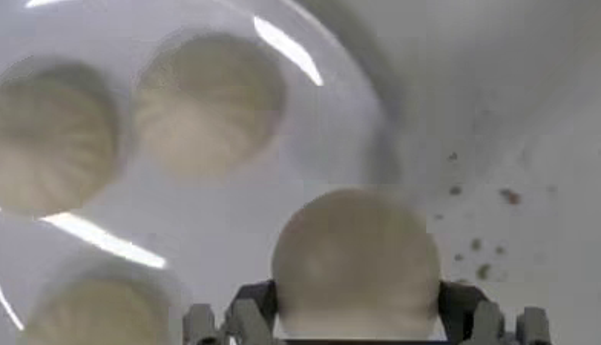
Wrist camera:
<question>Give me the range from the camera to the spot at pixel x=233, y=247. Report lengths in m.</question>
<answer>approximately 0.357 m</answer>
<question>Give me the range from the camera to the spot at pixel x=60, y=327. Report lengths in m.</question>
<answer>approximately 0.334 m</answer>
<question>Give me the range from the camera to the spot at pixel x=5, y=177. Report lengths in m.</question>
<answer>approximately 0.315 m</answer>
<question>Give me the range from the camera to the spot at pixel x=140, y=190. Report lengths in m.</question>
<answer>approximately 0.351 m</answer>
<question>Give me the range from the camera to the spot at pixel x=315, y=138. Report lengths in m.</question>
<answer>approximately 0.349 m</answer>
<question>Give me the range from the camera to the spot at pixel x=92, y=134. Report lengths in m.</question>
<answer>approximately 0.338 m</answer>
